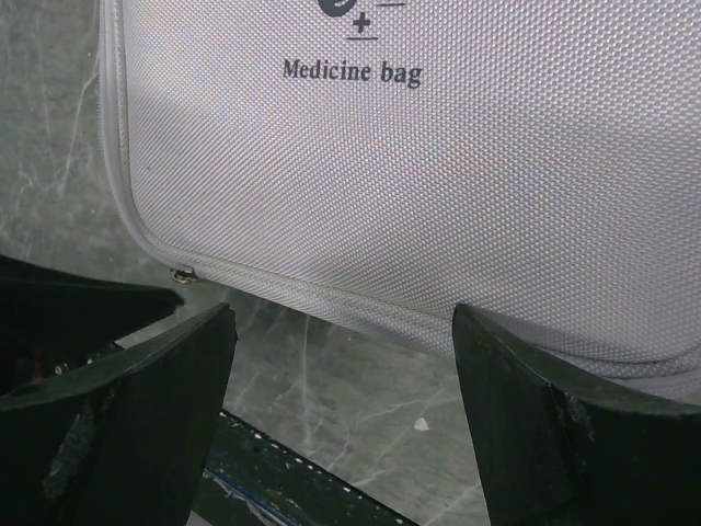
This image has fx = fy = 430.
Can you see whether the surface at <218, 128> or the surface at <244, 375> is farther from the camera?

The surface at <244, 375>.

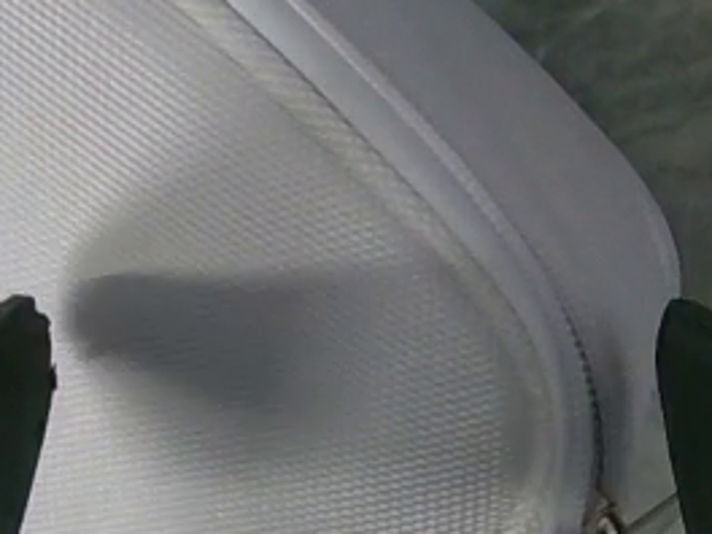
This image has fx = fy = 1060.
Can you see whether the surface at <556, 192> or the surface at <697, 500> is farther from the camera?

The surface at <556, 192>.

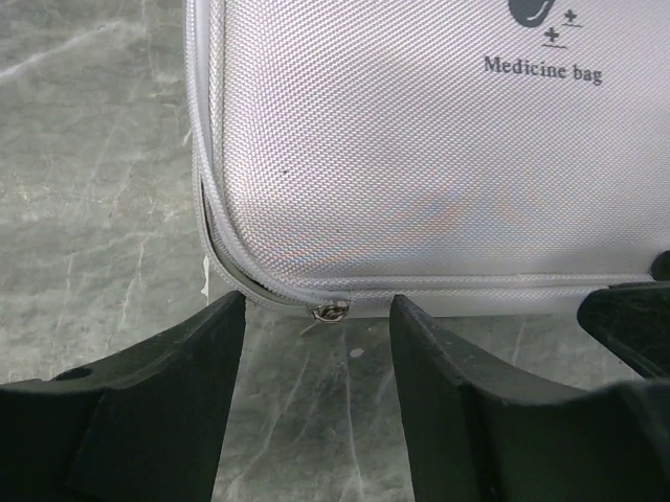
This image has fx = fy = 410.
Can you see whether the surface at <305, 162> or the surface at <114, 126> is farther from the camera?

The surface at <114, 126>.

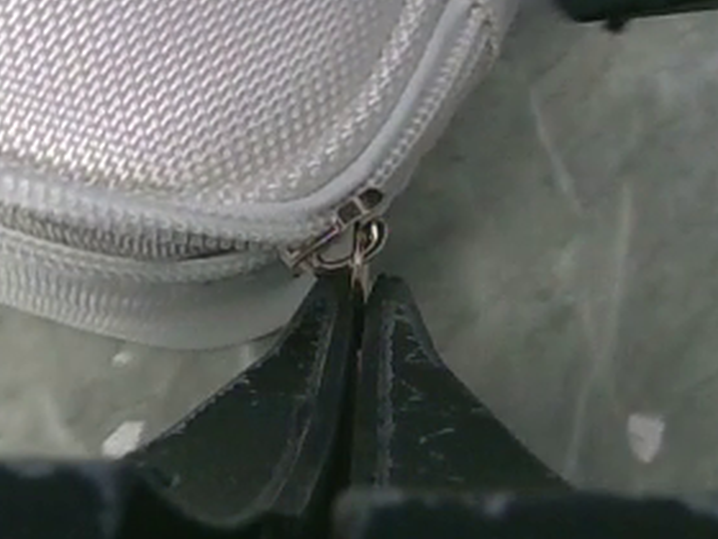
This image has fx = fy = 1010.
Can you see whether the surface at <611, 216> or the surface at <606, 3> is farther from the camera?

The surface at <611, 216>.

